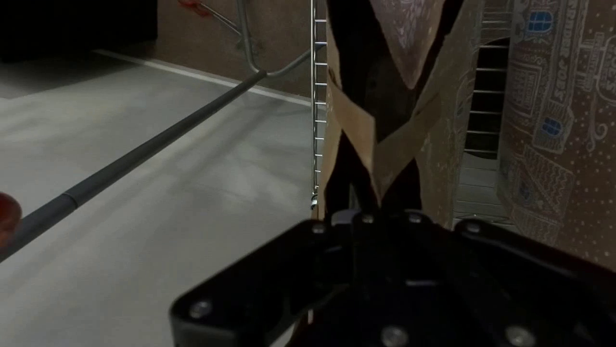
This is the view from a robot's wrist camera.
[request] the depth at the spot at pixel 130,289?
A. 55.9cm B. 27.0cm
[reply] A
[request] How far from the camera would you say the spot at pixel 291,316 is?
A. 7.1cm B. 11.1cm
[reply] B
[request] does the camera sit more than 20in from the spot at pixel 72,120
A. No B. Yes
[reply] B
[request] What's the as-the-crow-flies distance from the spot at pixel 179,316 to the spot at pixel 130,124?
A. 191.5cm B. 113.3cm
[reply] B
